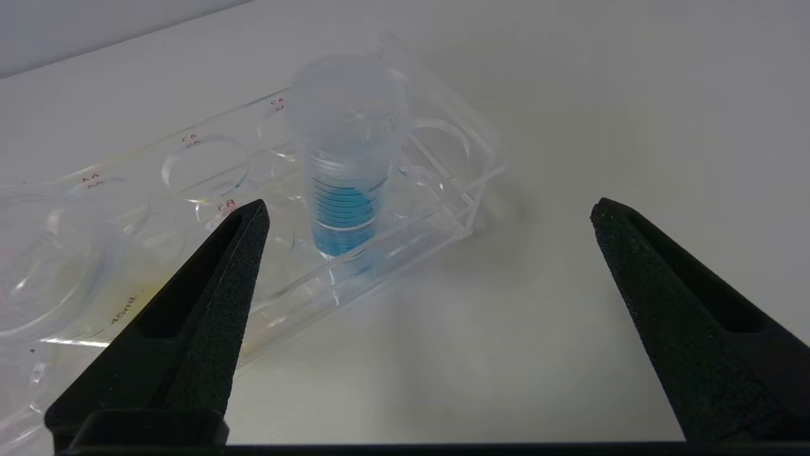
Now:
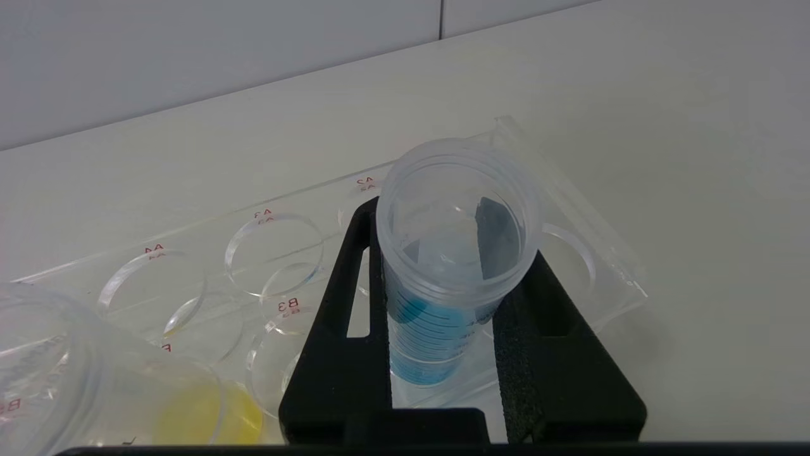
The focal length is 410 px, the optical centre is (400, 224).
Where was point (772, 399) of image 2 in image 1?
hidden
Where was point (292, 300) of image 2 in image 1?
[229, 201]
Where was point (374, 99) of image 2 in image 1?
[281, 26]
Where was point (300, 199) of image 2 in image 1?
[223, 122]
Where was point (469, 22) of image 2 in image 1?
out of view
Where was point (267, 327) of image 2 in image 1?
[207, 226]
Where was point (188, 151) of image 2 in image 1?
[102, 87]
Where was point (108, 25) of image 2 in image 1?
out of view
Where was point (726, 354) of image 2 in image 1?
hidden
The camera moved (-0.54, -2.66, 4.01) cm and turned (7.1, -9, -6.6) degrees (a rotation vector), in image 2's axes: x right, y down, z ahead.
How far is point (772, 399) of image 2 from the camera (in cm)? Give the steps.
Match in image 1: hidden, so can't triangulate
Depth ≈ 17.0 cm
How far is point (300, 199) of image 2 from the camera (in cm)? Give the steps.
Match in image 1: (223, 122)
Lens distortion: small
With the camera's turn undone = (223, 122) rotated by (-7.1, 9, 6.6) degrees = (307, 164)
Disparity in y = 164 - 199 = -35 px
Pixels from centre = 164 - 224 = -60 px
Depth = (focal length · move down - pixels from centre · move ahead) / disparity = (410 · (-2.66) - (-60) · 4.01) / (-35) = (-1090.6 - (-240.6)) / (-35) = -850 / (-35) = 24.3 cm
